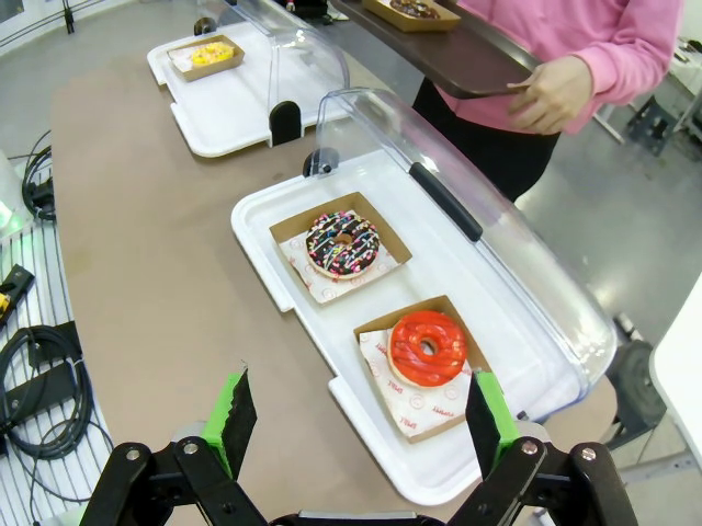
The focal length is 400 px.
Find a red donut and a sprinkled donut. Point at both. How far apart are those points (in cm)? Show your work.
Red donut: at (415, 366), depth ≈ 42.6 cm
Sprinkled donut: at (342, 240), depth ≈ 49.9 cm
Gap across the image ≈ 16.5 cm
Depth gap = 49.9 - 42.6 = 7.3 cm
Distance = sqrt(gap across the image^2 + depth gap^2) = sqrt(16.5^2 + 7.3^2) = 18.0 cm
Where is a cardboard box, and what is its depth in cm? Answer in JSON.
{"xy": [298, 224], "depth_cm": 52.1}
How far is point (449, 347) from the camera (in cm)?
43.8
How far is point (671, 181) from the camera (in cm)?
241.9
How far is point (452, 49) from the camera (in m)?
0.535
